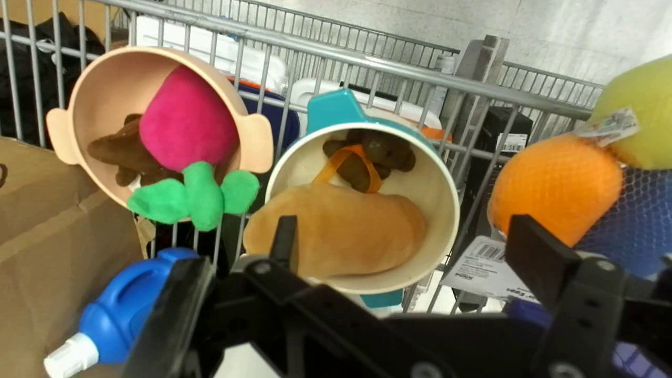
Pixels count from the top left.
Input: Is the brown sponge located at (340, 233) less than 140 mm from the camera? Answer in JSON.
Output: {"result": false}
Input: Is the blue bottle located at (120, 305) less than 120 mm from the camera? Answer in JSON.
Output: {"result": false}
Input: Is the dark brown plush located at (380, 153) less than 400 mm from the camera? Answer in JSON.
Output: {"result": true}
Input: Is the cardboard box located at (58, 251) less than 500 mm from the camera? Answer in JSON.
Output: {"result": true}
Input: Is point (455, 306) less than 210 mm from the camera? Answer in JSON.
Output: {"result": false}
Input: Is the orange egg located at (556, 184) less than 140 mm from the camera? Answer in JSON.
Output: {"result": false}
